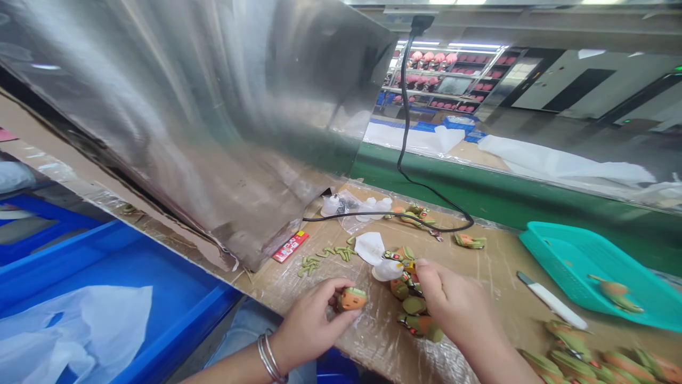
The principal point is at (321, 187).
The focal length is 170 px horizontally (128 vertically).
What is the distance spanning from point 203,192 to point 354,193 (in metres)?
0.363

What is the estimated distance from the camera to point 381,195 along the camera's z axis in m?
0.496

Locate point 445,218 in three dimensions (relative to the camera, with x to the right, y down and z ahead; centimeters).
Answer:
(32.7, 11.0, 44.2)

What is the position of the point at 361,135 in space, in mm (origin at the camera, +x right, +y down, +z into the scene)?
(95, -172, 412)

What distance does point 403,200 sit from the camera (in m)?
0.484

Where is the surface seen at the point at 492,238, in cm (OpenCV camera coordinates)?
(41.9, 16.6, 40.9)

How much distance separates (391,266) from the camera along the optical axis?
0.256 meters

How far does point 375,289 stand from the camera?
0.293 metres

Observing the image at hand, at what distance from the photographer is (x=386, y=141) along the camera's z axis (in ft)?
2.828

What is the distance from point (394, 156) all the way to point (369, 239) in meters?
0.549

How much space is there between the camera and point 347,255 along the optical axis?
1.093 ft

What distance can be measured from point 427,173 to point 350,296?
0.606 meters

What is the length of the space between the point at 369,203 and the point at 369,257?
0.470 feet

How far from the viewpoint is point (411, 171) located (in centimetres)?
63.7

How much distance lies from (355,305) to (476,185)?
0.663 metres

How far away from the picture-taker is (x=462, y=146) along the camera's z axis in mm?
924

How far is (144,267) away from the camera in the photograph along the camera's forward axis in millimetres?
497
